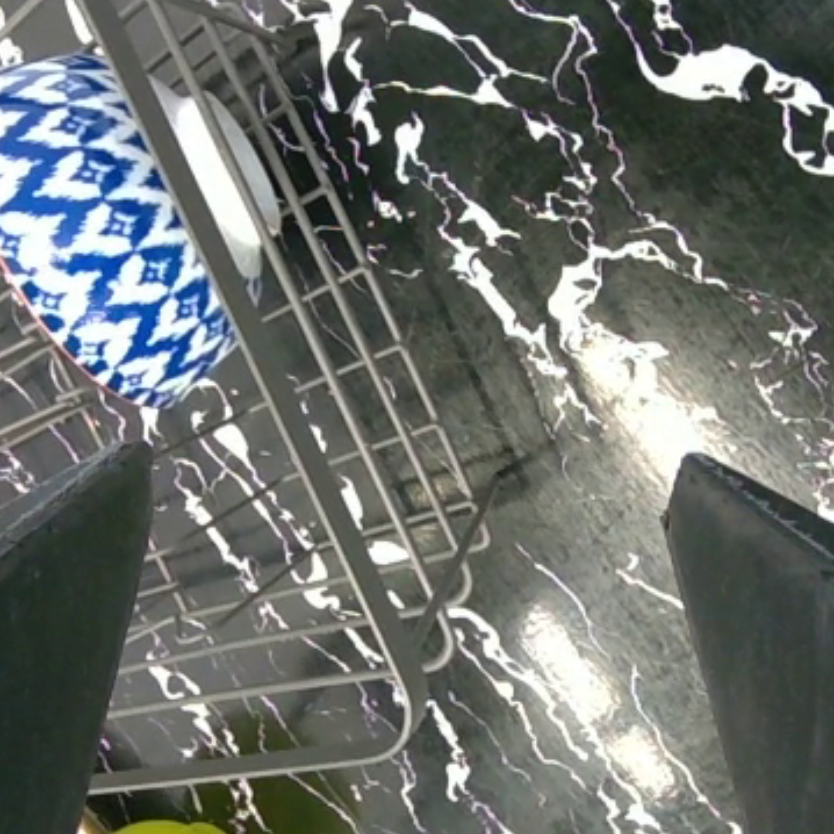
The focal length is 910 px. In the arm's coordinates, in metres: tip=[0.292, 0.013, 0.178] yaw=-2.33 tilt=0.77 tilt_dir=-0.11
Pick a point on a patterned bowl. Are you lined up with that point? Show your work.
Patterned bowl: at (84, 231)
Where the gripper would land, going straight down: (672, 281)
Gap right in the image ~ -0.122 m
Gap up in the image ~ 0.025 m
Image right, in the arm's axes = (cos(yaw), sin(yaw)) = (cos(-2.33), sin(-2.33)) = (-0.688, -0.725)
Image up, in the arm's axes = (-sin(yaw), cos(yaw)) = (0.725, -0.688)
Move = gap right * image right + gap up * image up = -0.122 * (-0.688, -0.725) + 0.025 * (0.725, -0.688) = (0.102, 0.071) m
New position = tip + move = (0.292, 0.013) + (0.102, 0.071) = (0.394, 0.084) m
Distance to move = sqrt(0.102**2 + 0.071**2) = 0.124 m
Lined up (within 0.02 m)? 0.124 >= 0.02, so no
